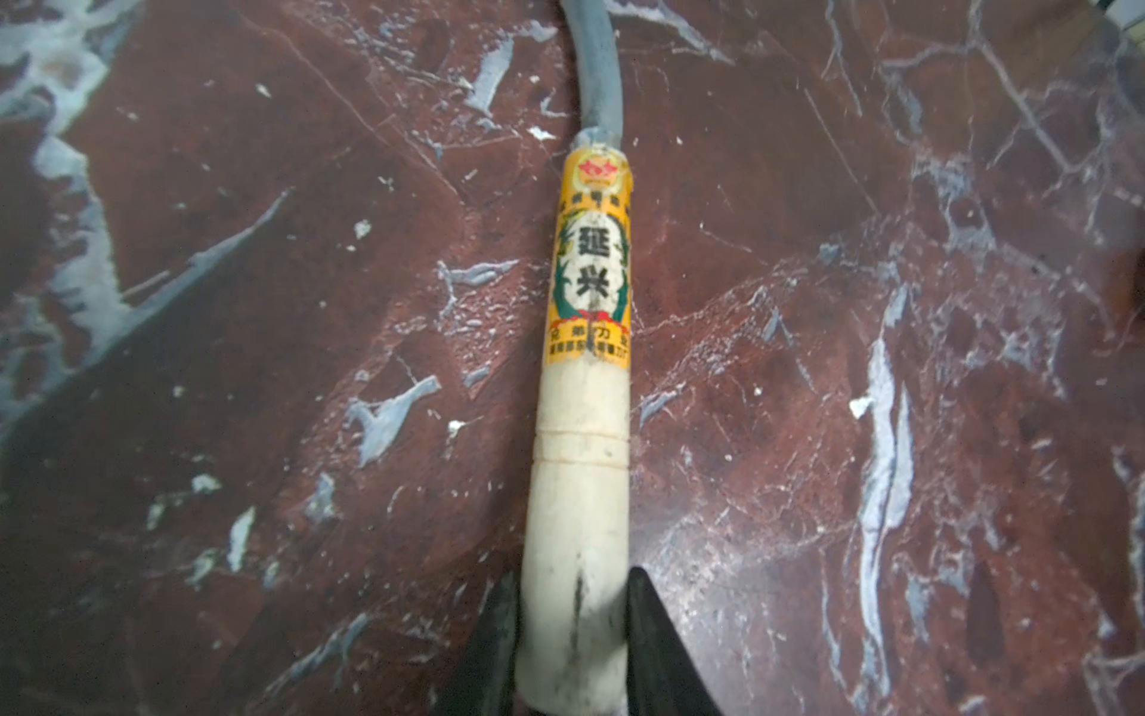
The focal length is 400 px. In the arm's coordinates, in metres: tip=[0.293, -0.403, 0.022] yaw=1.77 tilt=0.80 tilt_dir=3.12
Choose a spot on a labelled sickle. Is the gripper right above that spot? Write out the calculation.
Labelled sickle: pixel (576, 472)
Spot straight below the gripper: (571, 584)
Error right in the picture ≈ -0.003 m
Error up in the picture ≈ 0.023 m
Picture right, in the arm's axes = (cos(yaw), sin(yaw)) = (cos(1.77), sin(1.77)) = (-0.198, 0.980)
Picture up, in the arm's axes = (-sin(yaw), cos(yaw)) = (-0.980, -0.198)
Move = error right × picture right + error up × picture up = -0.003 × (-0.198, 0.980) + 0.023 × (-0.980, -0.198) = (-0.022, -0.007) m
Target = tip + move = (0.293, -0.403) + (-0.022, -0.007) = (0.271, -0.410) m
Length of the move = √((-0.022)² + (-0.007)²) = 0.023 m
Lined up (within 0.02 m)? 0.023 ≥ 0.02, so no
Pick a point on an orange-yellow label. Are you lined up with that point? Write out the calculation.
Orange-yellow label: pixel (588, 261)
Spot straight below the gripper: (571, 584)
Error right in the picture ≈ 0.002 m
Error up in the picture ≈ 0.073 m
Picture right, in the arm's axes = (cos(yaw), sin(yaw)) = (cos(1.77), sin(1.77)) = (-0.198, 0.980)
Picture up, in the arm's axes = (-sin(yaw), cos(yaw)) = (-0.980, -0.198)
Move = error right × picture right + error up × picture up = 0.002 × (-0.198, 0.980) + 0.073 × (-0.980, -0.198) = (-0.072, -0.012) m
Target = tip + move = (0.293, -0.403) + (-0.072, -0.012) = (0.221, -0.415) m
Length of the move = √((-0.072)² + (-0.012)²) = 0.073 m
Lined up (within 0.02 m)? 0.073 ≥ 0.02, so no
